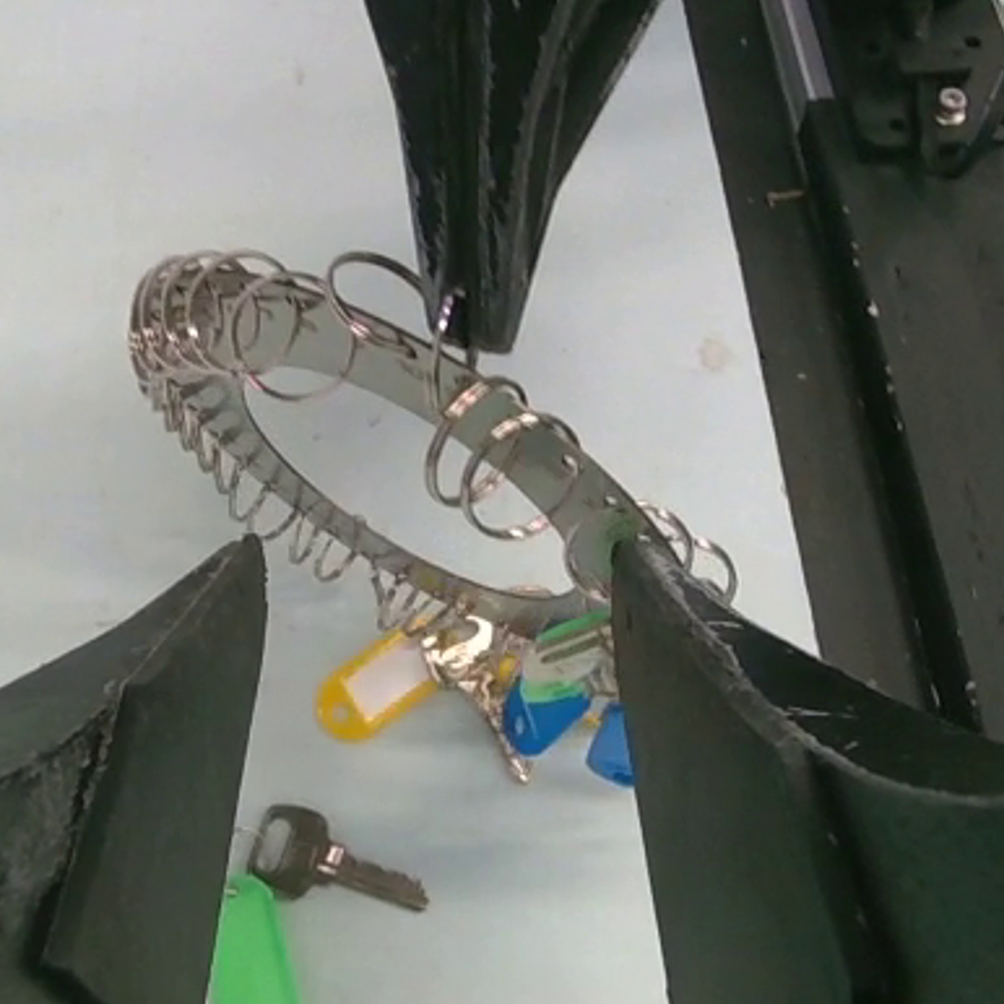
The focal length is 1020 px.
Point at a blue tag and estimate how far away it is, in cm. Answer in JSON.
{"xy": [531, 724], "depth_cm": 28.2}
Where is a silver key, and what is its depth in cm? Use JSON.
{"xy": [295, 854], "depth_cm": 28.9}
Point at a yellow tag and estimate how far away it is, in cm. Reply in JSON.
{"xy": [381, 680], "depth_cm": 30.8}
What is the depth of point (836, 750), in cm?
7.5
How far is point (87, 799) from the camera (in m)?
0.076
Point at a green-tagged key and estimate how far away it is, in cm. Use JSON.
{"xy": [256, 992], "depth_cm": 27.3}
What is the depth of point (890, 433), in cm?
34.4
